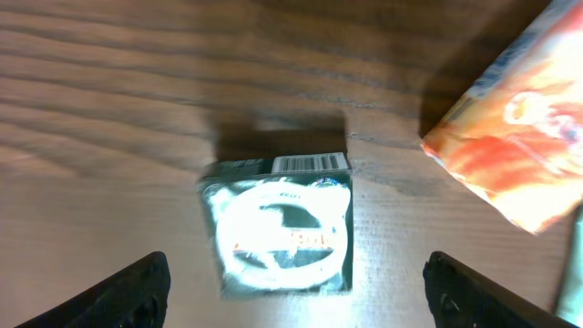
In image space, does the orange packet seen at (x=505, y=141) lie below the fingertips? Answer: No
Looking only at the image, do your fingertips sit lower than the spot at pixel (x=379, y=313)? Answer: No
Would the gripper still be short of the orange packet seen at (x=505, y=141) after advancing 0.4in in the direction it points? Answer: Yes
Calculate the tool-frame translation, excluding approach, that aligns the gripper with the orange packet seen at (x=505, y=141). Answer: Right 75mm, up 34mm
